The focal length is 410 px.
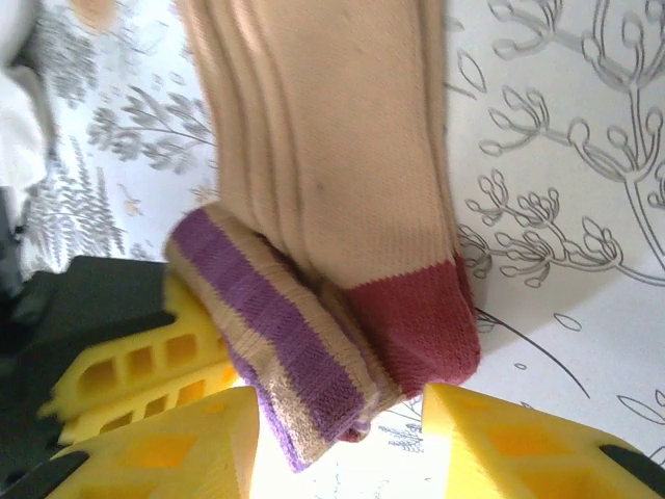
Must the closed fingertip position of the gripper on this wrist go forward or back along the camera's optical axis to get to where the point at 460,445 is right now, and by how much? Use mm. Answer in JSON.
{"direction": "back", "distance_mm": 26}

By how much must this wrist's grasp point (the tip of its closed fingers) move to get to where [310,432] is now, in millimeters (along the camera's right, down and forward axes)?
(-8, 14, 15)

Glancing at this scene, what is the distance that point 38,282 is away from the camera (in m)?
0.134

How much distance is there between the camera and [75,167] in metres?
0.235

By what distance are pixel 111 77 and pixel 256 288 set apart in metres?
0.139

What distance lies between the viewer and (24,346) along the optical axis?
0.100 metres

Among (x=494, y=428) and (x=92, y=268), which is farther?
(x=92, y=268)

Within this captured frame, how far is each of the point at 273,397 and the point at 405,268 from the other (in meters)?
0.052

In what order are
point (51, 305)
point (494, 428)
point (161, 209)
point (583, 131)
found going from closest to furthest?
point (494, 428) → point (583, 131) → point (51, 305) → point (161, 209)

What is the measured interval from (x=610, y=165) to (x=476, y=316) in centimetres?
5.2

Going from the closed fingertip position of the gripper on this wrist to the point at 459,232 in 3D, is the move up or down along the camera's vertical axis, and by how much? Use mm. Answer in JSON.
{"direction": "up", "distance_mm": 40}

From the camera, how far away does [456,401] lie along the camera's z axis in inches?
3.13

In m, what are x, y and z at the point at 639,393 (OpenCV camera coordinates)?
(0.077, 0.036, 0.101)

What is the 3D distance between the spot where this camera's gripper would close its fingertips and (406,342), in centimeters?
3.2

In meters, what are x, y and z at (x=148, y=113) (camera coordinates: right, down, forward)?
(-0.084, -0.061, 0.181)

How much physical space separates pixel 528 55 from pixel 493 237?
45mm

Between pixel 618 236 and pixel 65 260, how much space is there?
1.035 feet

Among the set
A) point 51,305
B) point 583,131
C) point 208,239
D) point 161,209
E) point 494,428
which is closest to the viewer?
point 494,428

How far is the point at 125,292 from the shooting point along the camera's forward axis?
0.412 ft

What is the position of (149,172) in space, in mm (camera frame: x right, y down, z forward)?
(-89, -37, 193)

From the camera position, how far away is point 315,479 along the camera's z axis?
189 mm

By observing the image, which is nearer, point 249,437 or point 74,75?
point 249,437

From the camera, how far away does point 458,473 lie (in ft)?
0.227

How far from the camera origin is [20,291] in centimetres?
13.0

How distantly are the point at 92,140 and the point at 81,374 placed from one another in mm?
152

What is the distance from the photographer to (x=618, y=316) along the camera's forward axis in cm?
9.9

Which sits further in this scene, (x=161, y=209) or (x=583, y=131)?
(x=161, y=209)
